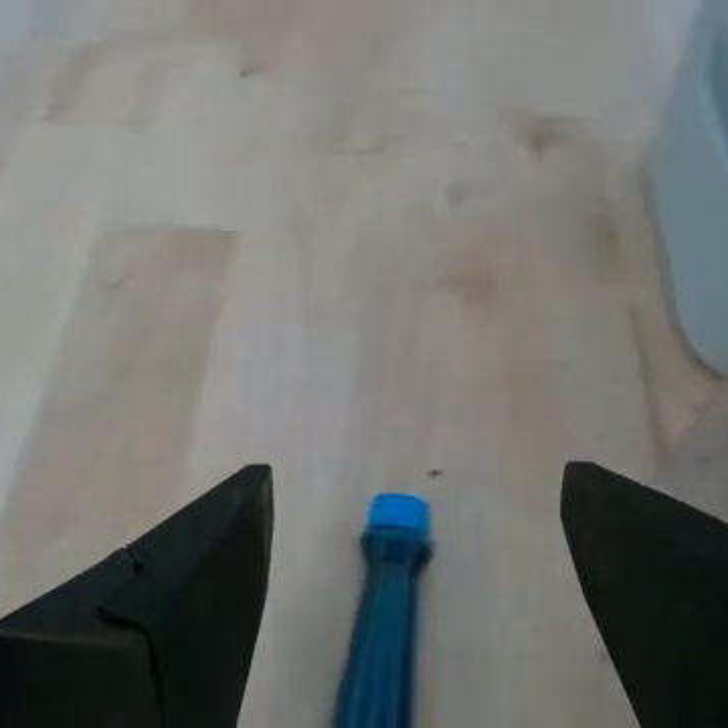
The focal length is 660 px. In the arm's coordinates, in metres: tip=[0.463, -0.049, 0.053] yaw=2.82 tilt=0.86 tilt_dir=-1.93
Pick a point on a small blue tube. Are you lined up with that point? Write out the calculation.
Small blue tube: pixel (383, 605)
Spot straight below the gripper: (389, 557)
Error right in the image ≈ -0.002 m
Error up in the image ≈ -0.011 m
Image right, in the arm's axes = (cos(yaw), sin(yaw)) = (cos(2.82), sin(2.82)) = (-0.949, 0.316)
Image up, in the arm's axes = (-sin(yaw), cos(yaw)) = (-0.316, -0.949)
Move = error right × image right + error up × image up = -0.002 × (-0.949, 0.316) + (-0.011) × (-0.316, -0.949) = (0.005, 0.010) m
Goal = tip + move = (0.463, -0.049) + (0.005, 0.010) = (0.468, -0.039) m
Distance to move = √(0.005² + 0.010²) = 0.011 m
Lined up (within 0.02 m)? 0.011 < 0.02, so yes
